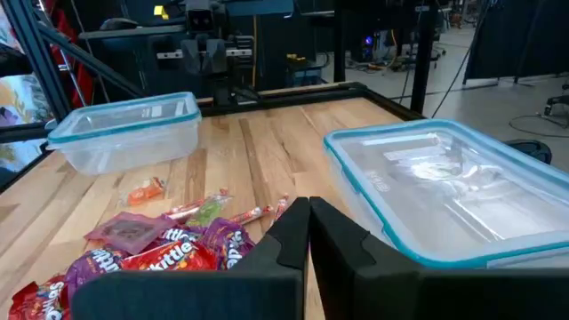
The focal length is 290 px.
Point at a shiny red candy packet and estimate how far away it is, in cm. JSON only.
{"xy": [40, 302], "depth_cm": 26.1}
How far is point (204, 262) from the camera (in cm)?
27.8
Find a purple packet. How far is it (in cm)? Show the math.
Position in the image: (226, 239)
Edge pixels: (213, 251), (242, 227)
Size in pixels = sqrt((242 - 213)^2 + (251 - 227)^2) = 38 px
Real size ≈ 4.0 cm
Distance = focal length * real size / size in pixels = 290 * 4.0 / 38 = 30.5 cm
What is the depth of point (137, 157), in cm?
50.5
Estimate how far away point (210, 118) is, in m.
0.706
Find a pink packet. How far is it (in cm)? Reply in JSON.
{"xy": [129, 231], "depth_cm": 33.8}
